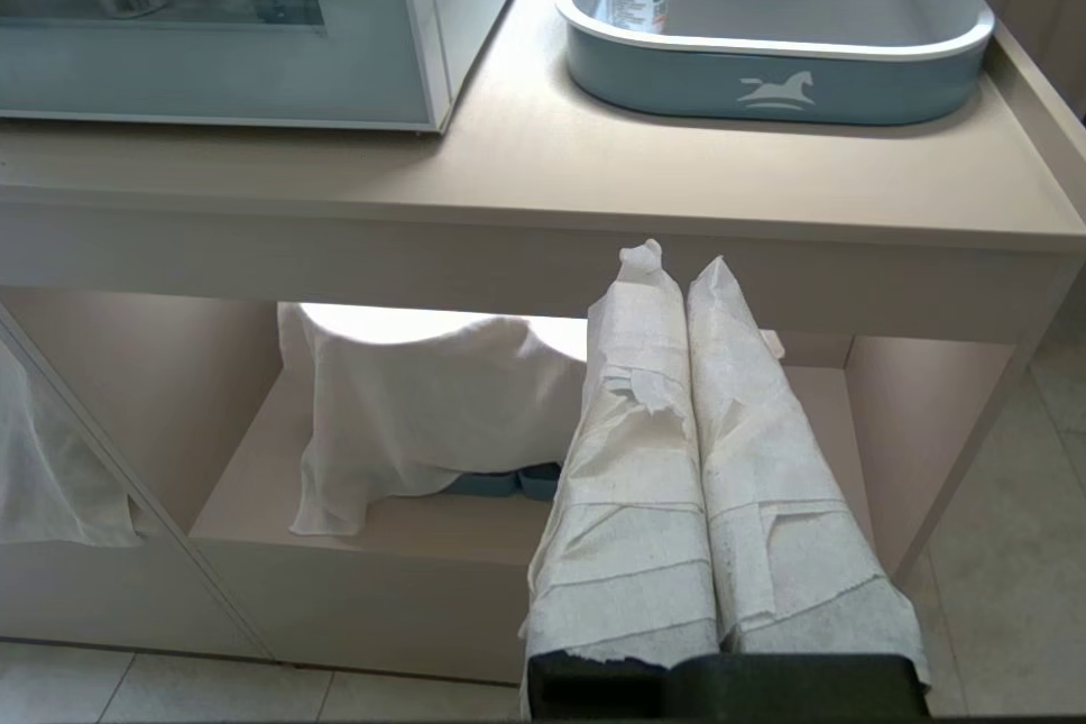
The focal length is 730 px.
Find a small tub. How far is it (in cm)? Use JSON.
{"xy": [837, 9], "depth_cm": 70.0}
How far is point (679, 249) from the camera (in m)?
0.48
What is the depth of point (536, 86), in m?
0.58
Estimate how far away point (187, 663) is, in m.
1.12
